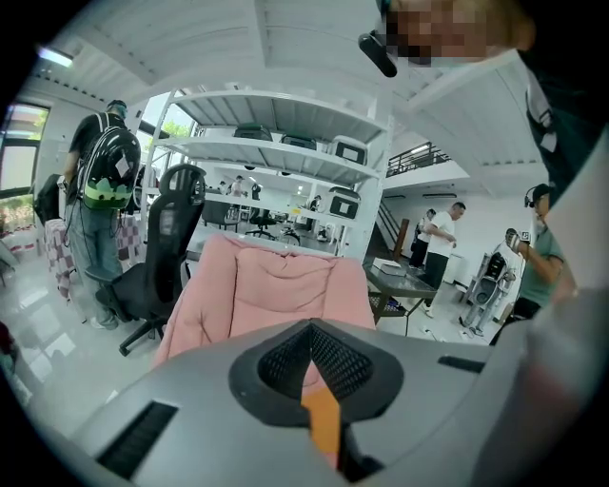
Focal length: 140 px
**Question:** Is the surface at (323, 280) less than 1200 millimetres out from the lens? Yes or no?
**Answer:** yes

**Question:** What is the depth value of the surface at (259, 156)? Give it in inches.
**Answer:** 45.0 inches

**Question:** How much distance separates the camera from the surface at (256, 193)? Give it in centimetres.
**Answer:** 282.9 centimetres

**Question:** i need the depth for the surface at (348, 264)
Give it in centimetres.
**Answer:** 58.8 centimetres

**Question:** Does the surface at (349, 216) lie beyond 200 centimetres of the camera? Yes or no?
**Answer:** no

